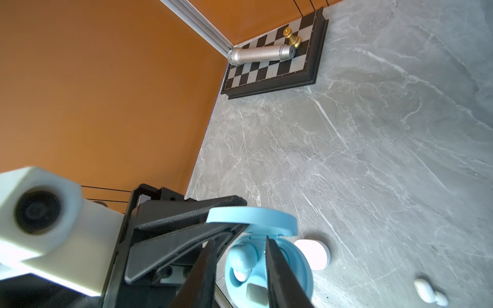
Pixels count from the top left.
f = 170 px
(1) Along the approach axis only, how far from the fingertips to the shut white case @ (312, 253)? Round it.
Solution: about 12 centimetres
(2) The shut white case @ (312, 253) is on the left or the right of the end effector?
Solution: right
